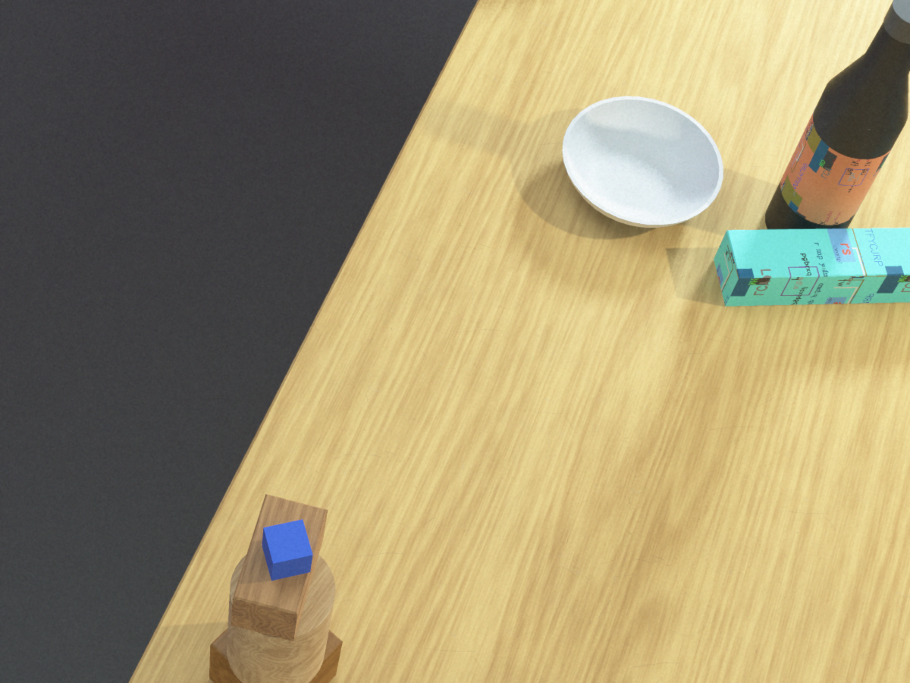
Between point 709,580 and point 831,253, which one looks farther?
point 831,253

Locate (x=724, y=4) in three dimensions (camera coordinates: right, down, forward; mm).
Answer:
(223, -279, 1372)

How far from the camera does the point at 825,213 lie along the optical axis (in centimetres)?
119.4

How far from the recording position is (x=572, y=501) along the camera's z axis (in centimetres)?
109.8

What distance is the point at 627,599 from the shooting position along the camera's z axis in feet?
3.490

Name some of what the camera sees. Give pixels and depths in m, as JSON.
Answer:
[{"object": "block", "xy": [282, 595], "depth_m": 0.848}, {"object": "cube", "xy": [287, 549], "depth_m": 0.839}]

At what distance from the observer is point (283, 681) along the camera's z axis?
0.925 meters

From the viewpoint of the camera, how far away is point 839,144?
1137 mm

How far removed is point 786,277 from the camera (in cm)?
117.8

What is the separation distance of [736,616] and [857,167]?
1.061 feet

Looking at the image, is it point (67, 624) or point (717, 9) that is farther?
point (67, 624)

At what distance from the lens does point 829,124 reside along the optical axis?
1.133 meters

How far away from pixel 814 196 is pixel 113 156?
140.7 cm

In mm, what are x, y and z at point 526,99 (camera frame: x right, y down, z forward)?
(55, -187, 1285)

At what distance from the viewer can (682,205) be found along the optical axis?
1.237 metres

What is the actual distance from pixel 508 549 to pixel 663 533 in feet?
0.347

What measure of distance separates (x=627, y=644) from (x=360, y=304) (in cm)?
30.0

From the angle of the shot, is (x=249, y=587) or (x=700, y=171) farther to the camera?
(x=700, y=171)
